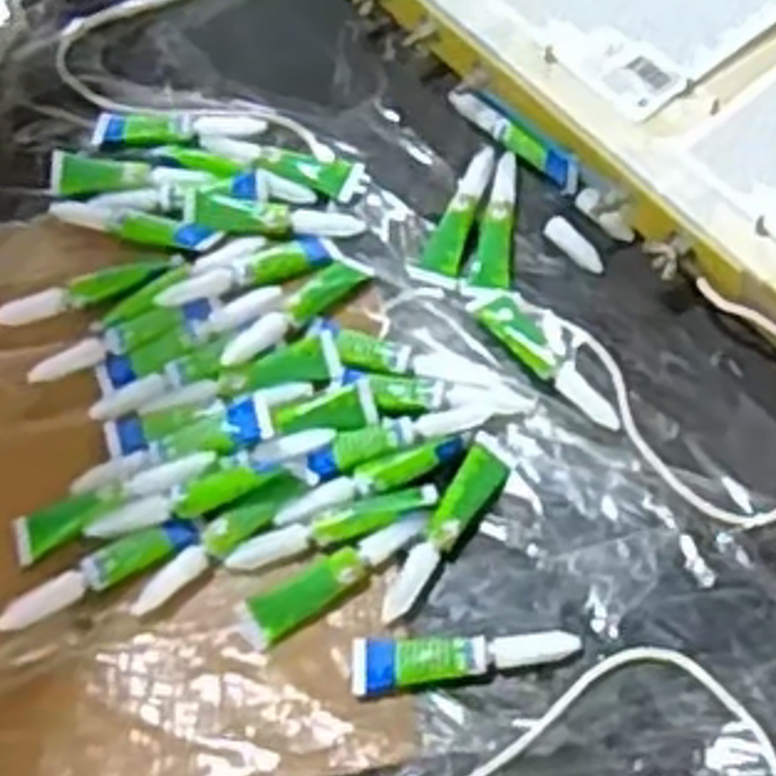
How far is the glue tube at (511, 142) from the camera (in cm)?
65.6
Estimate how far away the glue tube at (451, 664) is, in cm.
51.2
